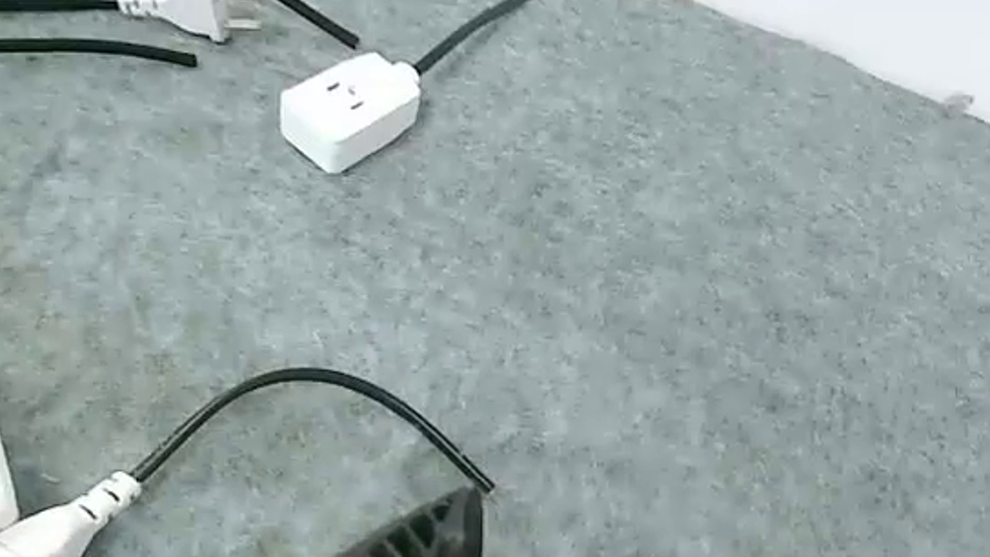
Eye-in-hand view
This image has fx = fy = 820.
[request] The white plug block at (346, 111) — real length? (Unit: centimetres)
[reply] about 5.6 centimeters
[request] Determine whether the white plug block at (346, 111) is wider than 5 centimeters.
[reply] no
